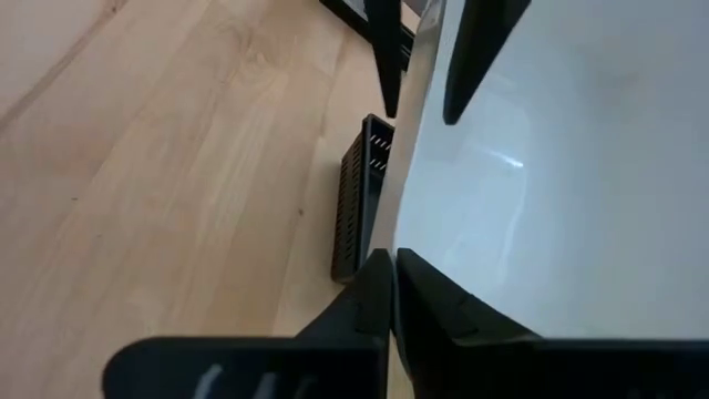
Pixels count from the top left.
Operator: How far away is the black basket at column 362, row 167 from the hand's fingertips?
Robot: 7.5 inches
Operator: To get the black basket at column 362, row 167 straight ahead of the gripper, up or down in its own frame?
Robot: down
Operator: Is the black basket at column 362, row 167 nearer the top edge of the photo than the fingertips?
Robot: yes
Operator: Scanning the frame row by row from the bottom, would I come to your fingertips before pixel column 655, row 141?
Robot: yes
